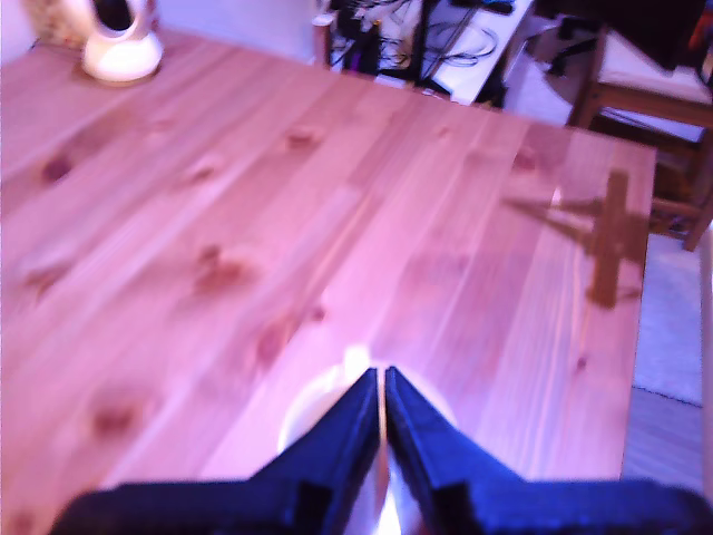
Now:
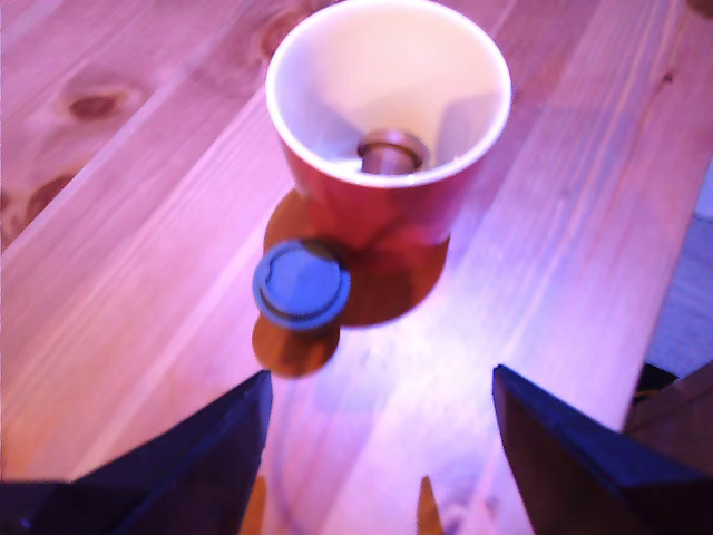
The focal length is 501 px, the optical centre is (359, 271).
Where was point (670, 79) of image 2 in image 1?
[583, 364]
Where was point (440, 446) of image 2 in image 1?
out of view
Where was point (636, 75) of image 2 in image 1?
[556, 363]
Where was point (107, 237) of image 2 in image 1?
out of view
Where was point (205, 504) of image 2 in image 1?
on the gripper
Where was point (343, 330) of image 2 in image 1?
out of view
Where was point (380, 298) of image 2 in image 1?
out of view
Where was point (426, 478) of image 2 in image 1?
out of view
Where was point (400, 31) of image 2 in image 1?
hidden
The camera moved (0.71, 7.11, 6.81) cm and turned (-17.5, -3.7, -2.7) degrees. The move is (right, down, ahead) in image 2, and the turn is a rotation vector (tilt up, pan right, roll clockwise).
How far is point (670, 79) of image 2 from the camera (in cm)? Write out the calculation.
Same point in image 1: (583, 364)
Lens distortion: small
Without the rotation = (583, 364) rotated by (17.5, 3.7, 2.7) degrees = (619, 222)
Shift in y = 222 - 79 = 143 px
Pixels from centre = 222 - 271 = -49 px
Depth = (focal length * move down - pixels from centre * move ahead) / shift = (501 * 7.11 - (-49) * 6.81) / 143 = (3562.11 - (-333.69)) / 143 = 3895.8 / 143 = 27.2 cm
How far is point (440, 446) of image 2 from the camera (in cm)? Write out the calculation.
Same point in image 1: out of view, so can't triangulate
Depth by eye ≈ 19.8 cm
